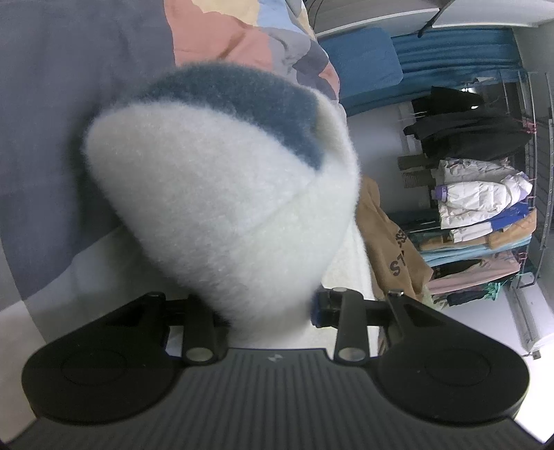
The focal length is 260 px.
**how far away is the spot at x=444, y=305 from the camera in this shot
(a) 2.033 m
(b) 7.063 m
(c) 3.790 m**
a

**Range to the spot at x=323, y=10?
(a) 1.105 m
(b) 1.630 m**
a

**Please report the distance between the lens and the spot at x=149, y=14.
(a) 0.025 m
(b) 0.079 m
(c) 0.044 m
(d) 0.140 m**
d

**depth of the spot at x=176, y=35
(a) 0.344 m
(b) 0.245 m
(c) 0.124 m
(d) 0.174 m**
d

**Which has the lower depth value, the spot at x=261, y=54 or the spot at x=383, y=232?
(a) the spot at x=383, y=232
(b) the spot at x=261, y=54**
b

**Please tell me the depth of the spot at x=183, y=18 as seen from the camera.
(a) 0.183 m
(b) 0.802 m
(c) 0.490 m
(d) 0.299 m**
a

